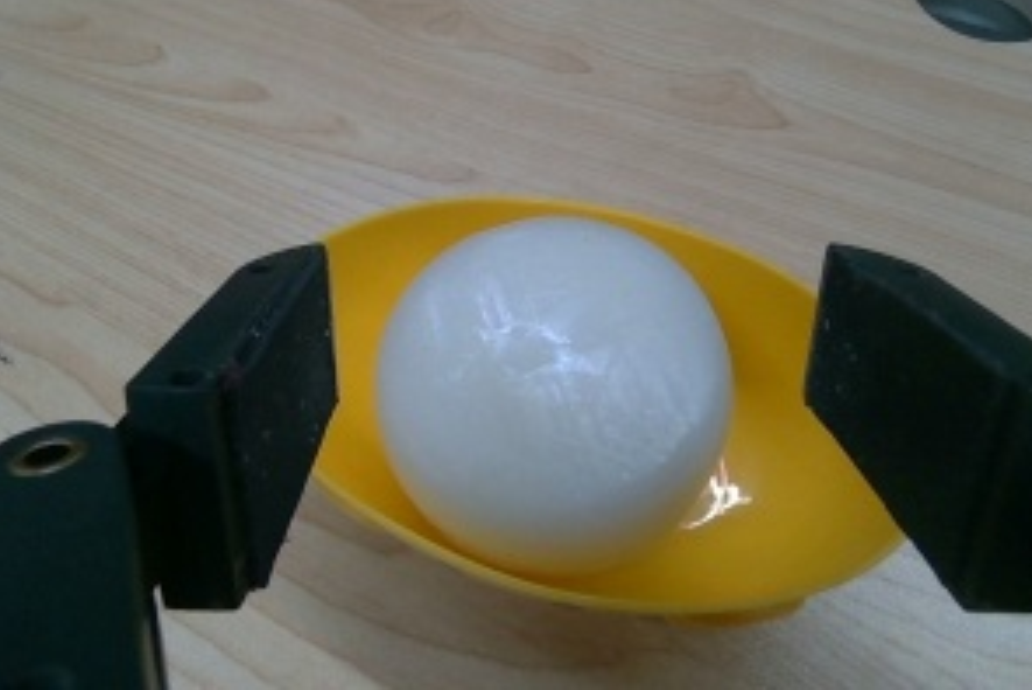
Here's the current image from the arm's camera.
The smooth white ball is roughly sixty-one millimetres across.
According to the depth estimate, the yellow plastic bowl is one hundred forty-two millimetres from the camera.
